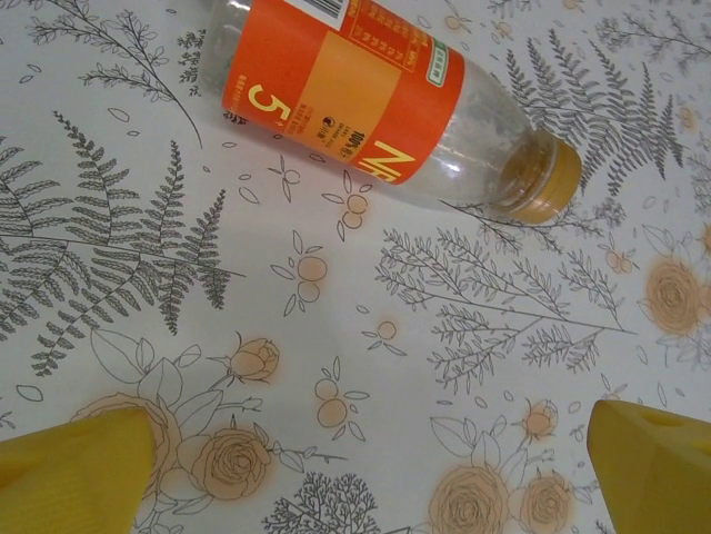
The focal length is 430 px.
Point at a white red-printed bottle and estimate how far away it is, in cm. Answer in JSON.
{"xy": [337, 75], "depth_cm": 14.3}
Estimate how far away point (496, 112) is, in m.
0.167
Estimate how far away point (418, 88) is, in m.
0.149
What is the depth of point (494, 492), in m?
0.197
